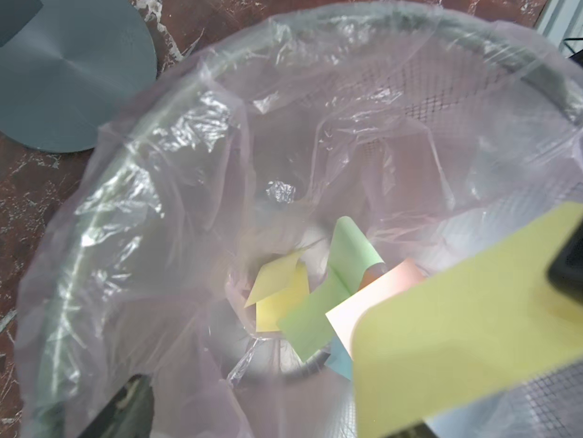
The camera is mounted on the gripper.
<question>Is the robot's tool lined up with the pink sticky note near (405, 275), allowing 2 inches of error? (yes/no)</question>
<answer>No</answer>
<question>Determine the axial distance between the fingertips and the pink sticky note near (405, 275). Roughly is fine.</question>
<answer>5 inches</answer>
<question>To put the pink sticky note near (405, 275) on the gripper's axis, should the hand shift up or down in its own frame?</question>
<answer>Down</answer>
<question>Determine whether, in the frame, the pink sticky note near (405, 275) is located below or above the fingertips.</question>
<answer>Above</answer>
